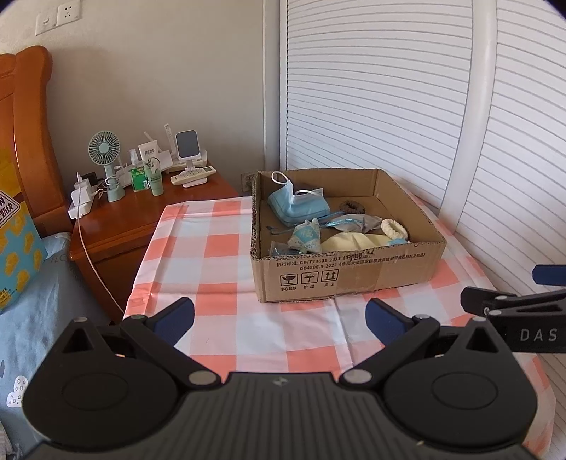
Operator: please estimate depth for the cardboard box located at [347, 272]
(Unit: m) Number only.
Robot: 0.305
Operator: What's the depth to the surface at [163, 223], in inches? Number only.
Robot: 18.7
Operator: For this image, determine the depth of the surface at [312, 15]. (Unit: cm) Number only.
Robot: 62.1
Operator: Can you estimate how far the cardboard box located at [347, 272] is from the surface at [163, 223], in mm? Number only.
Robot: 354
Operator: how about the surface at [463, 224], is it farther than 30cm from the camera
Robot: yes
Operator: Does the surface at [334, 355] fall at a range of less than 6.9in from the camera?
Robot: no
